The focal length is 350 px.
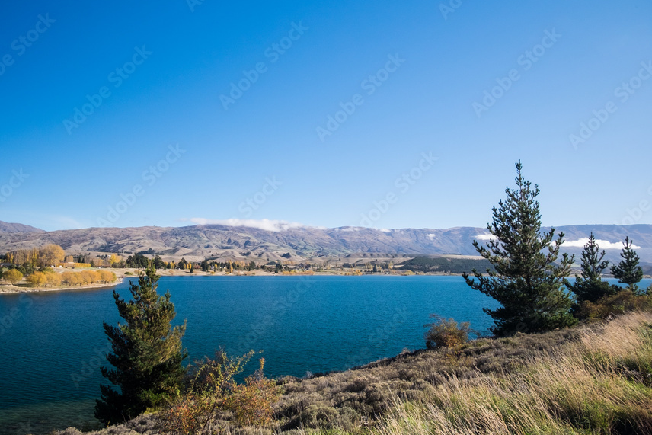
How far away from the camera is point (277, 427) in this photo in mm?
9254

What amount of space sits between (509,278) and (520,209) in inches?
190

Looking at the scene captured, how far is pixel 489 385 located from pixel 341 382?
382 inches

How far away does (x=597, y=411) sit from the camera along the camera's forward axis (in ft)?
16.8

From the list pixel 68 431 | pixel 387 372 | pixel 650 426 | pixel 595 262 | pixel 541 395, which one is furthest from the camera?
pixel 595 262

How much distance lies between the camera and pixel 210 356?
31.0m

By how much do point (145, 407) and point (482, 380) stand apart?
1666cm

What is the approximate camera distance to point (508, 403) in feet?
19.1

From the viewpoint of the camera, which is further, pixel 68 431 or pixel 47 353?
pixel 47 353

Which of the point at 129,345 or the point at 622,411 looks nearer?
the point at 622,411

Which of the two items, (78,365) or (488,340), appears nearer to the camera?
(488,340)

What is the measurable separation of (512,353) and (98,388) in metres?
27.3

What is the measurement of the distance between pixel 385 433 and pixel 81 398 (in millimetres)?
26486

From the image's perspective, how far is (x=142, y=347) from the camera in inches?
692

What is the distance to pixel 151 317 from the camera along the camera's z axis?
750 inches

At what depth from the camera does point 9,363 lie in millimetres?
30032

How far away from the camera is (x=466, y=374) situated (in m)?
11.6

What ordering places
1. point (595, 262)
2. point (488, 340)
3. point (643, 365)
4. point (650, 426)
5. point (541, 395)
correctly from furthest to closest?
point (595, 262)
point (488, 340)
point (643, 365)
point (541, 395)
point (650, 426)

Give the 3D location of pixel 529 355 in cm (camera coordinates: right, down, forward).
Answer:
(733, 502, 1302)

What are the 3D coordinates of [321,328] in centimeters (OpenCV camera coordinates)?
(-79, 1460, 4540)

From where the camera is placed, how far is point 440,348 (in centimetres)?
2402

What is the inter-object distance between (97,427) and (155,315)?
6.00m

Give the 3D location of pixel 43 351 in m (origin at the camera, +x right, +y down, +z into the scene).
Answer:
(-28.94, 13.74, 33.92)
